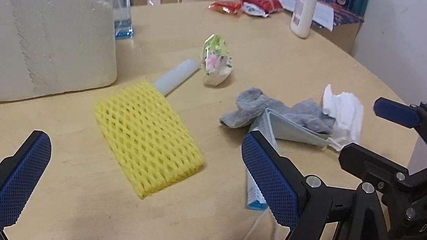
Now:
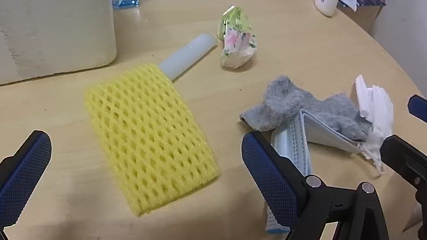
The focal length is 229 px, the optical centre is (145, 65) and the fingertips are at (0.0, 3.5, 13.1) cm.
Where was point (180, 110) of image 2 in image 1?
[171, 115]
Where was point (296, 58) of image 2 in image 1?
[270, 75]
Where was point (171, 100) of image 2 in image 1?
[164, 108]
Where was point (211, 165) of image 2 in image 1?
[197, 153]
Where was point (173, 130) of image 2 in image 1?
[166, 129]
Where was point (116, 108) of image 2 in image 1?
[120, 115]
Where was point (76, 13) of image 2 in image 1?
[86, 41]
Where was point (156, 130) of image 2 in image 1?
[152, 130]
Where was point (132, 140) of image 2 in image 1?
[135, 138]
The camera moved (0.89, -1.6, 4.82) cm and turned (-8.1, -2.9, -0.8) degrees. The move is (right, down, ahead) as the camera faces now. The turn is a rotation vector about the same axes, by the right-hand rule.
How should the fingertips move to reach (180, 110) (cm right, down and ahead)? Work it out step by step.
Same point in image 1: (171, 115)
Lens distortion: small
Corrected for the turn = (171, 115) rotated by (8.1, 2.9, 0.8) degrees = (182, 83)
Shift in y = 83 - 110 = -27 px
Pixels from centre = 83 - 65 = 18 px
Depth = (focal length * move down - pixels from centre * move ahead) / shift = (229 * (-1.6) - 18 * 4.82) / (-27) = (-366.4 - 86.76) / (-27) = -453.16 / (-27) = 16.8 cm
Right of the camera = (x - centre x) * depth / focal length = (180 - 145) * 16.8 / 229 = 2.6 cm
Down from the camera = (y - centre y) * depth / focal length = (110 - 65) * 16.8 / 229 = 3.3 cm
Offset = (right, down, depth) - fingertips = (2.6, 3.3, 16.8) - (0.0, 3.5, 13.1) = (2.6, -0.2, 3.7) cm
Between the fingers? no
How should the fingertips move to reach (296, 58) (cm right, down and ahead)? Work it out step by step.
Same point in image 1: (270, 75)
Lens distortion: too large to triangulate
Estimated depth ~ 23.9 cm
Right of the camera ~ 18.7 cm
Down from the camera ~ -1.0 cm
Offset = (right, down, depth) - fingertips = (18.7, -1.0, 23.9) - (0.0, 3.5, 13.1) = (18.7, -4.5, 10.8) cm
Between the fingers? no
